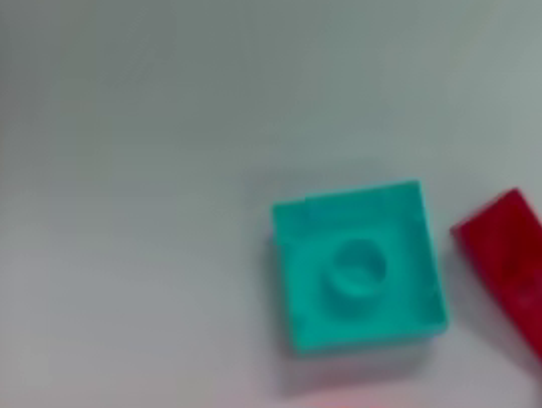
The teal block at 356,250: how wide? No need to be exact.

~31 millimetres.

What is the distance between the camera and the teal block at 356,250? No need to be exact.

~253 millimetres.

